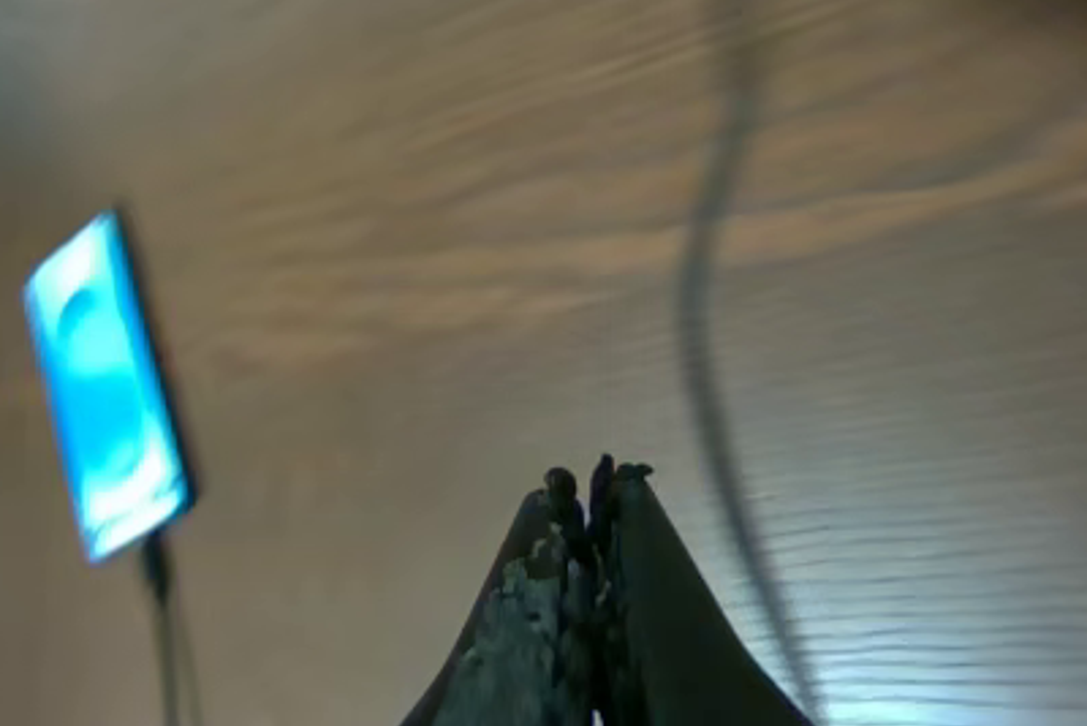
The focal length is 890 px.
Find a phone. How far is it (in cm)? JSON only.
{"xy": [129, 485], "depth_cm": 41.5}
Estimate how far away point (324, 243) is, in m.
0.388
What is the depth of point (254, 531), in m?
0.389
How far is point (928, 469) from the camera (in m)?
0.271
